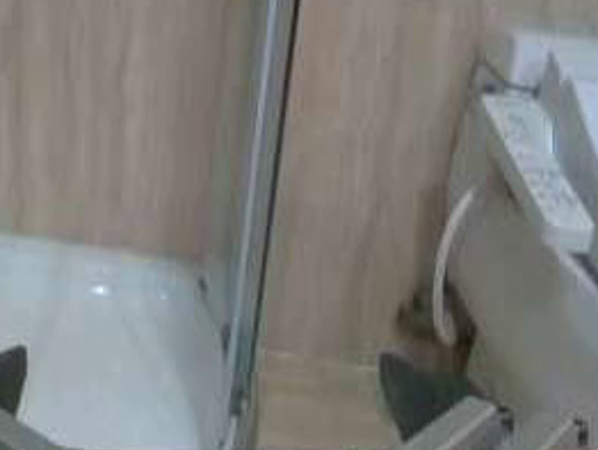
Query: How much farther off is the point at (19, 115) than the point at (222, 412)? No need to be exact.
Result: 0.2 m
Query: Tell me which of the point at (133, 7) and the point at (309, 357) sits nearer to the lens.
Result: the point at (133, 7)
Query: camera to the point at (55, 215) distance pls
No need to be exact.
Result: 1.4 m
Query: please estimate depth for the point at (366, 435)
No need to be exact.
Result: 1.5 m
Query: I want to know how far the point at (366, 435) is from the point at (55, 215). No need to be exact.
Result: 0.7 m
Query: Depth of the point at (325, 428) from the viewer? No need to be exact.
Result: 1.5 m
Query: I'd like to know the distance between the point at (222, 412) and the point at (19, 115). No need to be exact.
Result: 0.6 m
Query: How far apart are the point at (133, 7) and the point at (325, 428) in real space, point to point? No need to be exact.
Result: 0.7 m
